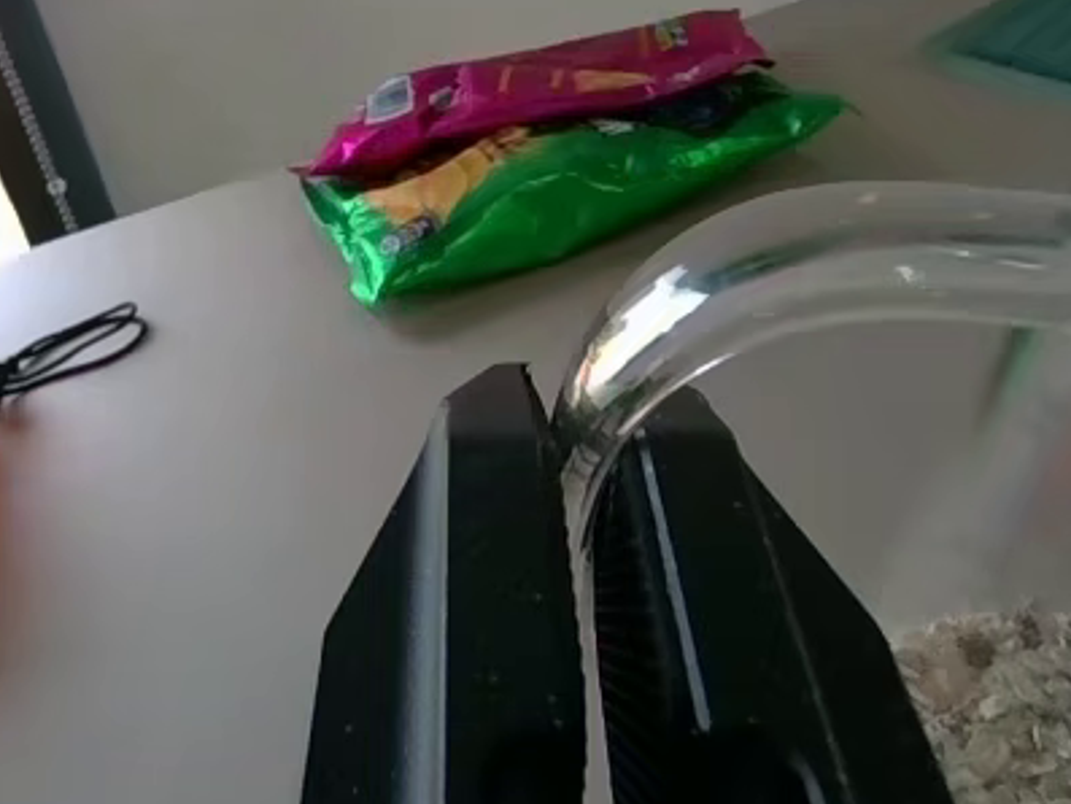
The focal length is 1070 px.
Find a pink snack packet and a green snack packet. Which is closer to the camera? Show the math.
Pink snack packet: at (424, 109), depth ≈ 43.3 cm
Green snack packet: at (532, 195), depth ≈ 37.3 cm
Depths: 37.3 < 43.3
Closer: green snack packet
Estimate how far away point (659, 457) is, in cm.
7.6
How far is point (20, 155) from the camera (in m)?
0.62
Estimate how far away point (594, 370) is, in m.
0.08
